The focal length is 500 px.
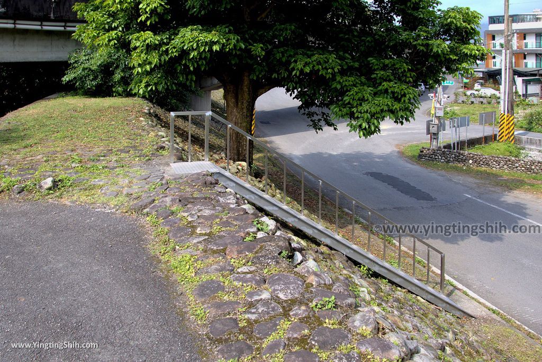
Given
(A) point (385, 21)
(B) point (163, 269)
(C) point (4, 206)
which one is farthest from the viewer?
(A) point (385, 21)

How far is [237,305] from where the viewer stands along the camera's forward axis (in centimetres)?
535

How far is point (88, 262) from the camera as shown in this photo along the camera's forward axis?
6.21 metres

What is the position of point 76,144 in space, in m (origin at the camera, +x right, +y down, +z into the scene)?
(-4.46, -0.83, 11.43)

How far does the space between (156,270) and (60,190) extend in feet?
11.4

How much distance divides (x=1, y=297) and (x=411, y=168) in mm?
17749

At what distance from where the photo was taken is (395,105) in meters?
9.97

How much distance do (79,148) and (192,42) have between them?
3.57 m

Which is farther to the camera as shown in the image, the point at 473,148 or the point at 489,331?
the point at 473,148

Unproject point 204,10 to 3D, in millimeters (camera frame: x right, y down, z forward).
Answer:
(-1444, -3681, 10750)

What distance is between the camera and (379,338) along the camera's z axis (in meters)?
4.91

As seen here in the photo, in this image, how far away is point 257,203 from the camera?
817cm

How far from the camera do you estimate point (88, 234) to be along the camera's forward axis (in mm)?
6969

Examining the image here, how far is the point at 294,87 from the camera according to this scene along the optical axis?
11.2m

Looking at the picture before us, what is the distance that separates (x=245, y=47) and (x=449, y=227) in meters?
7.18

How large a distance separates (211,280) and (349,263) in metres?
3.28

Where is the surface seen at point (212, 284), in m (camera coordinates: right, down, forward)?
(-0.67, 1.19, 5.72)

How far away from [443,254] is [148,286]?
17.3 ft

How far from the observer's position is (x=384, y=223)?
8.66m

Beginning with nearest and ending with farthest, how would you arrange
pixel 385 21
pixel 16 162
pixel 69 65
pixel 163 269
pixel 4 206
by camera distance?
pixel 163 269
pixel 4 206
pixel 16 162
pixel 385 21
pixel 69 65

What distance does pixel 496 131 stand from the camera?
1154 inches

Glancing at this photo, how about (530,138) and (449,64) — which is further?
(530,138)
